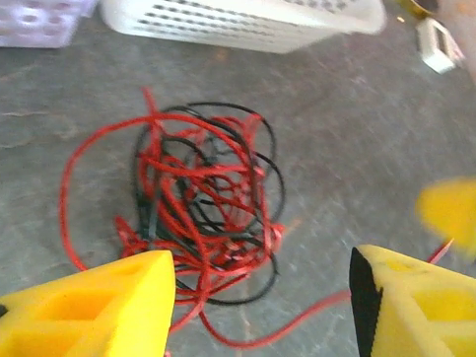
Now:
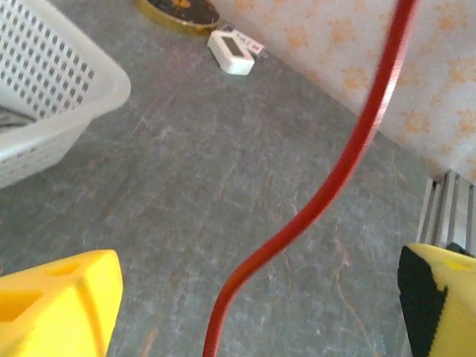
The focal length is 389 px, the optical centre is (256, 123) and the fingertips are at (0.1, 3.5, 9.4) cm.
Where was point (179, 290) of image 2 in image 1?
[325, 205]
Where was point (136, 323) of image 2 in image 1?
[289, 206]
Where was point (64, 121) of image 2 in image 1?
[331, 19]
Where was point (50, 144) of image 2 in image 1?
[299, 32]
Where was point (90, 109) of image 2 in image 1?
[349, 22]
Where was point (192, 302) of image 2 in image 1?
[331, 220]
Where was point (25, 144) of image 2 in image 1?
[299, 17]
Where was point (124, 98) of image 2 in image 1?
[377, 29]
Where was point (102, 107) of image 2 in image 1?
[359, 26]
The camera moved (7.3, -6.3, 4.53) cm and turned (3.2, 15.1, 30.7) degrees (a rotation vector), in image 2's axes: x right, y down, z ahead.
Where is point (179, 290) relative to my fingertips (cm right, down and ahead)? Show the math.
In image 1: (325, 205)
Lens distortion: small
Without the rotation = (325, 205) rotated by (-3.2, -15.1, -30.7) degrees = (264, 205)
Disparity in x = 264 - 179 = 85 px
Pixels from centre = 264 - 256 = 8 px
Depth = (focal length * move right - pixels from centre * move ahead) / disparity = (389 * 7.3 - 8 * 4.53) / 85 = (2839.7 - 36.24) / 85 = 2803.46 / 85 = 33.0 cm
Right of the camera = (x - centre x) * depth / focal length = (179 - 256) * 33.0 / 389 = -6.5 cm
Down from the camera = (y - centre y) * depth / focal length = (290 - 123) * 33.0 / 389 = 14.2 cm
Offset = (right, down, depth) - fingertips = (-6.5, 14.2, 33.0) - (0.1, 3.5, 9.4) = (-6.6, 10.7, 23.6) cm
Between the fingers? no
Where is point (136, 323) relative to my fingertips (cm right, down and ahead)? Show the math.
In image 1: (289, 206)
Lens distortion: small
Without the rotation = (289, 206) rotated by (-3.2, -15.1, -30.7) degrees = (235, 226)
Disparity in x = 235 - 136 = 99 px
Pixels from centre = 235 - 256 = -21 px
Depth = (focal length * move right - pixels from centre * move ahead) / disparity = (389 * 7.3 - (-21) * 4.53) / 99 = (2839.7 - (-95.13)) / 99 = 2934.83 / 99 = 29.6 cm
Right of the camera ≈ -9.3 cm
Down from the camera ≈ 15.4 cm
Offset = (right, down, depth) - fingertips = (-9.3, 15.4, 29.6) - (0.1, 3.5, 9.4) = (-9.4, 11.9, 20.2) cm
Between the fingers? no
